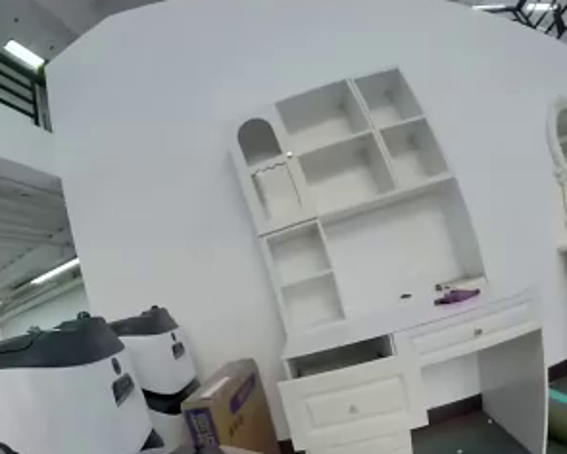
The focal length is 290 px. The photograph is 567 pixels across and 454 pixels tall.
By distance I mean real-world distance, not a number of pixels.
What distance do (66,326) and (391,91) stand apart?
188.0 centimetres

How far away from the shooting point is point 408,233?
1587 mm

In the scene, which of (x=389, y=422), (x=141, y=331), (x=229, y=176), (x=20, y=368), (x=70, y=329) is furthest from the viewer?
(x=229, y=176)

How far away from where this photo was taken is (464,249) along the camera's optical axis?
144.0 centimetres

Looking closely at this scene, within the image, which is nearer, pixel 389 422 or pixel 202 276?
pixel 389 422

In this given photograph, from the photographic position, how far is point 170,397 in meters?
1.026

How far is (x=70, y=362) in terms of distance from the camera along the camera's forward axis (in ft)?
1.658

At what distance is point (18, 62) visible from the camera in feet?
6.507

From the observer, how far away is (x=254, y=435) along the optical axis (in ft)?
3.456

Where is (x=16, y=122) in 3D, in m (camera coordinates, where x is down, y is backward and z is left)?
(-0.919, -1.606, 1.867)

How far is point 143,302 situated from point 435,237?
5.699ft

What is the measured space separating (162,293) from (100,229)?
0.663m

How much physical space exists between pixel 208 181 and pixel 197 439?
1369 mm

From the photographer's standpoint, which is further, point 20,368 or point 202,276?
point 202,276

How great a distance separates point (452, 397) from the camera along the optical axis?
1.418m

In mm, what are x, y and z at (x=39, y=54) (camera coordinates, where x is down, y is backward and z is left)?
(-1972, -2258, 2308)

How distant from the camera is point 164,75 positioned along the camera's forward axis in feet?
6.203

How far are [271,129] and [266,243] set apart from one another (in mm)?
571

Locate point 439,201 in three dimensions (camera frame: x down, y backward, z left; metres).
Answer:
(-0.163, -1.581, -0.835)

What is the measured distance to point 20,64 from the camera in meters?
2.006

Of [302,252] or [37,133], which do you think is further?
[37,133]

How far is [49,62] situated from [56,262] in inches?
106.32

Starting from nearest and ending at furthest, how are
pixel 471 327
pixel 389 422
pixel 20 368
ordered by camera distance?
pixel 20 368 < pixel 389 422 < pixel 471 327
